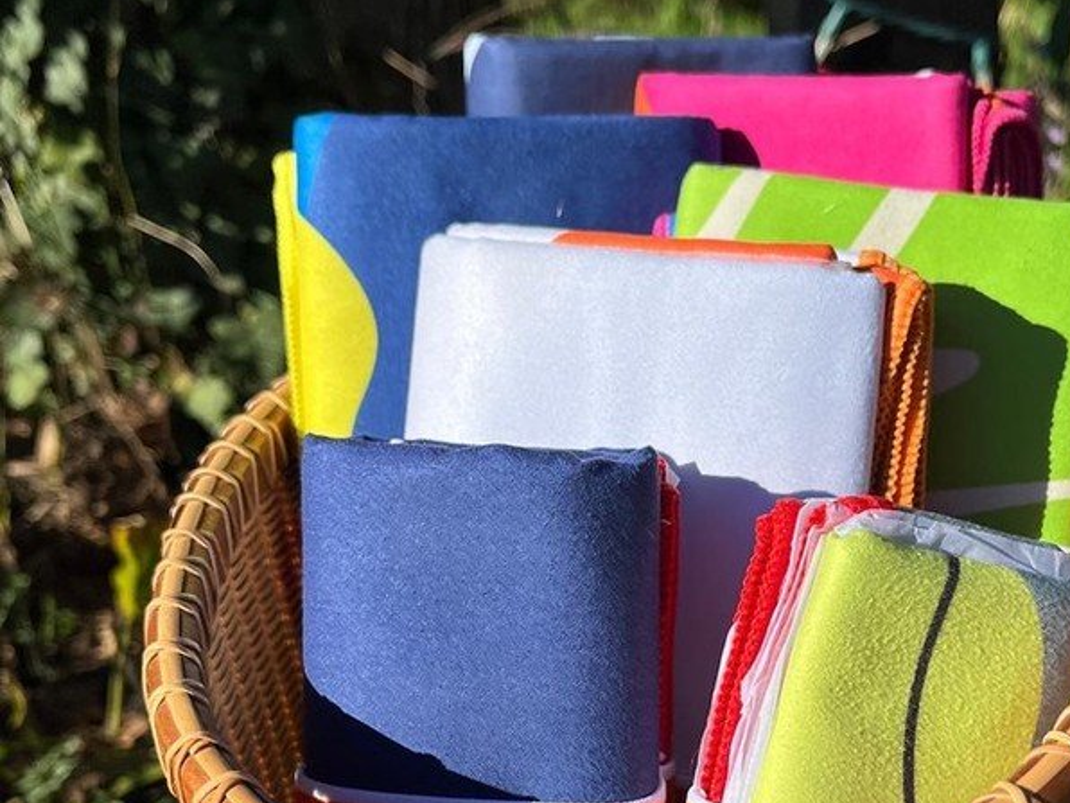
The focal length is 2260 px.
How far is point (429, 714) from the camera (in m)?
0.596
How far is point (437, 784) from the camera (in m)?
0.601
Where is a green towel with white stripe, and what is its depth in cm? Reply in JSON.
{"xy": [981, 327], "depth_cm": 67.0}
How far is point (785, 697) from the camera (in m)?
0.574
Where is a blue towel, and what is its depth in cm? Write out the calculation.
Location: (433, 194)
Opposite edges: (289, 313), (710, 123)
Size in pixels = √((710 − 289)² + (313 − 123)²) = 462 px
True size ≈ 14.3 cm
Distance = focal length × true size / size in pixels = 2260 × 14.3 / 462 = 70.0 cm
